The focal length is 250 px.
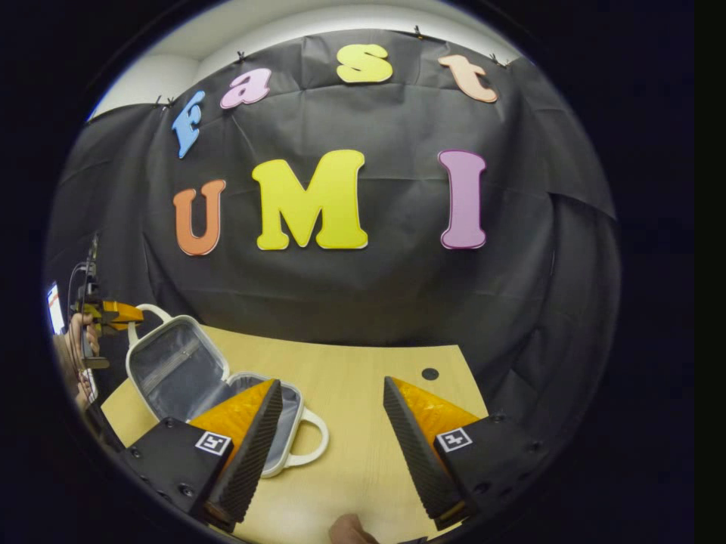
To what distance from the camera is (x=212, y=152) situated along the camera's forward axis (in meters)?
0.691

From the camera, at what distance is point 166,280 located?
844mm

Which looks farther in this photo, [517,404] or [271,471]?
[517,404]

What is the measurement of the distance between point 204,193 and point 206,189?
0.066 feet

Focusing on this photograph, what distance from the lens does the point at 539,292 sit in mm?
736

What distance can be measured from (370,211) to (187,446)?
70.6cm

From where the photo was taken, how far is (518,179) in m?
0.638

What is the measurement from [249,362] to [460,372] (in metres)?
0.689

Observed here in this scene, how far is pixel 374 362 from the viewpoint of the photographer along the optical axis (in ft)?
2.451

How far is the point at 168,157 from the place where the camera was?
2.285 ft

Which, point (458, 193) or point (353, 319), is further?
point (353, 319)

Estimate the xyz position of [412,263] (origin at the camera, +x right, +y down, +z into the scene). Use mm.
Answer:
(147, -31, 726)

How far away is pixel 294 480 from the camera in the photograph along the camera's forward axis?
301 millimetres

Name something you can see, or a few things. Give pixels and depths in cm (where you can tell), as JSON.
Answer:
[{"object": "lit screen", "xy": [52, 309]}, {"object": "light wood-grain bench", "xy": [368, 422], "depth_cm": 49.1}]

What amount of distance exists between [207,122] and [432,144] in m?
0.820

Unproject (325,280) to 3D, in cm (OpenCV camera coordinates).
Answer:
(-11.5, 2.9, 76.7)

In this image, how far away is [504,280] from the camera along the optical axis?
0.731 metres

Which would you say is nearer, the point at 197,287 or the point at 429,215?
the point at 429,215
